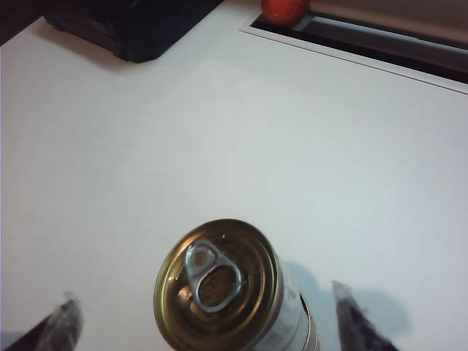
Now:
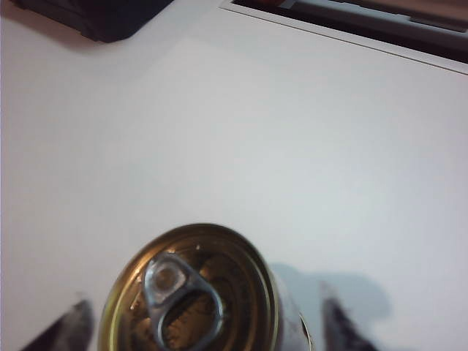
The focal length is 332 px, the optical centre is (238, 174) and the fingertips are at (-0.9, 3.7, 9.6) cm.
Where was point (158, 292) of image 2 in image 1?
[195, 267]
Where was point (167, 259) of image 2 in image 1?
[201, 244]
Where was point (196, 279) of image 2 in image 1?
[222, 258]
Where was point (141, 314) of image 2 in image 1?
[183, 283]
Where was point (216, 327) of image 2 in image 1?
[236, 289]
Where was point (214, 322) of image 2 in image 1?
[235, 286]
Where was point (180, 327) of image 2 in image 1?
[211, 291]
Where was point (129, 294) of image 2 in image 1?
[173, 269]
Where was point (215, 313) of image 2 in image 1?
[235, 280]
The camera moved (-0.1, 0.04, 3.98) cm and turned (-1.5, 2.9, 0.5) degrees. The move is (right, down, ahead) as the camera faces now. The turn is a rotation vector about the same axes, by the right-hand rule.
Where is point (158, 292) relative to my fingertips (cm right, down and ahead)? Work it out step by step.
Match in image 1: (195, 267)
Lens distortion: small
With the camera's turn undone = (195, 267) rotated by (1.5, -2.9, -0.5) degrees = (179, 259)
Disparity in y = 259 − 292 = -33 px
Pixels from centre = 259 − 174 = 85 px
Depth = (focal length × move down − pixels from centre × move ahead) / disparity = (332 × 0.04 − 85 × 3.98) / (-33) = (13.28 − 338.3) / (-33) = -325.02 / (-33) = 9.8 cm
Right of the camera = (x − centre x) × depth / focal length = (158 − 238) × 9.8 / 332 = -2.4 cm
Down from the camera = (y − centre y) × depth / focal length = (292 − 174) × 9.8 / 332 = 3.5 cm
From the fingertips = (right, down, depth) − fingertips = (-2.4, 3.5, 9.8) − (-0.9, 3.7, 9.6) = (-1.5, -0.2, 0.2) cm
If I closed now, would that point be between the fingertips? yes
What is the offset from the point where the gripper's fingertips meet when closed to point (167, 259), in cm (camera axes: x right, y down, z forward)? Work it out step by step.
Match in image 1: (201, 244)
Lens distortion: small
With the camera's turn undone = (201, 244) rotated by (1.5, -2.9, -0.5) degrees = (185, 236)
Disparity in y = 236 − 259 = -23 px
Pixels from centre = 236 − 174 = 62 px
Depth = (focal length × move down − pixels from centre × move ahead) / disparity = (332 × 0.04 − 62 × 3.98) / (-23) = (13.28 − 246.76) / (-23) = -233.48 / (-23) = 10.2 cm
Right of the camera = (x − centre x) × depth / focal length = (167 − 238) × 10.2 / 332 = -2.2 cm
Down from the camera = (y − centre y) × depth / focal length = (259 − 174) × 10.2 / 332 = 2.6 cm
From the fingertips = (right, down, depth) − fingertips = (-2.2, 2.6, 10.2) − (-0.9, 3.7, 9.6) = (-1.3, -1.1, 0.6) cm
If I closed now, would that point be between the fingertips? maybe
